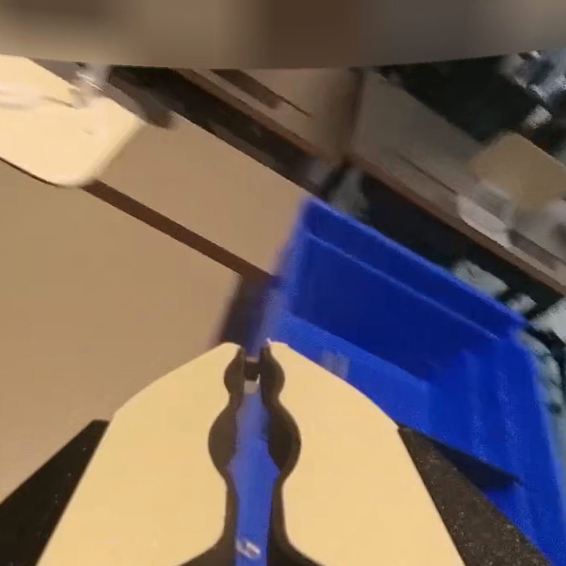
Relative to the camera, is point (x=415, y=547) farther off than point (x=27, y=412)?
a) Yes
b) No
b) No
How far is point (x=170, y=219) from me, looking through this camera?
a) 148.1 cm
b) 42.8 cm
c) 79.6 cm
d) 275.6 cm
b) 42.8 cm
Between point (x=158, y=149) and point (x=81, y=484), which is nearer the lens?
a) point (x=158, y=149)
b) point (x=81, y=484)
b) point (x=81, y=484)
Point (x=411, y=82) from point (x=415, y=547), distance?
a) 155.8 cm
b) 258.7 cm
b) 258.7 cm
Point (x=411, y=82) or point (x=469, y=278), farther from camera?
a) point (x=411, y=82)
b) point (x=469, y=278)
b) point (x=469, y=278)
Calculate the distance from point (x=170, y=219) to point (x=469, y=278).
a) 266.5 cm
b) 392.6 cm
a) 266.5 cm
